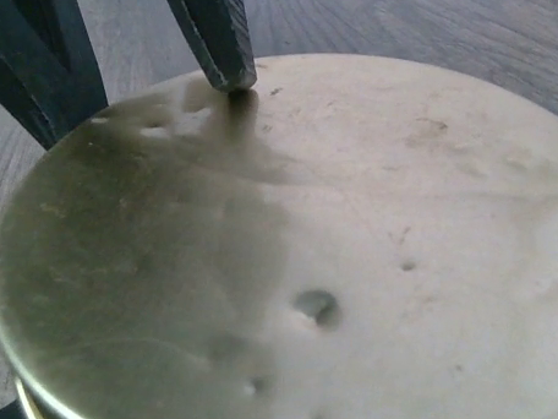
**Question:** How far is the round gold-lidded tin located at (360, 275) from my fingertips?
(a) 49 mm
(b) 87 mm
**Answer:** (a) 49 mm

